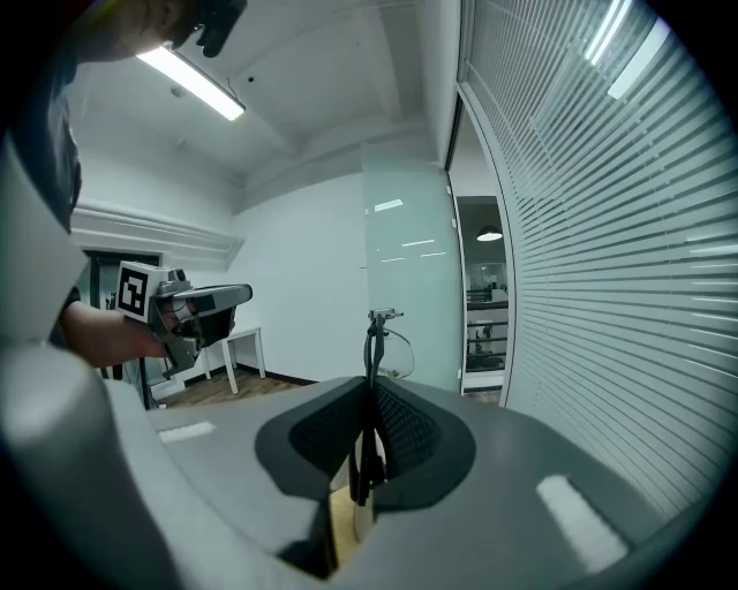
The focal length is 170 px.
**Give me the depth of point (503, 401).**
23.6 in

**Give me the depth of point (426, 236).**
51.1 in

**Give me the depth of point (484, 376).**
66.2 in

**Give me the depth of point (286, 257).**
79.0 in

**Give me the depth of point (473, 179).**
61.3 in

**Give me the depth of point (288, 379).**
80.2 in

